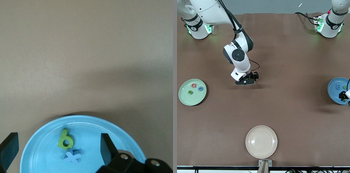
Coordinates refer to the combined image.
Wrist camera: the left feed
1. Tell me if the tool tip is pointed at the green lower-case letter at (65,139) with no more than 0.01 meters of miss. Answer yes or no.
No
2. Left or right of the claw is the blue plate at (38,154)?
left
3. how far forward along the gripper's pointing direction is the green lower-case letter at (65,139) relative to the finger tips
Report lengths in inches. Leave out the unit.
2.4
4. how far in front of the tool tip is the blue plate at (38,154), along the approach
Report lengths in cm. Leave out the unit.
6.8
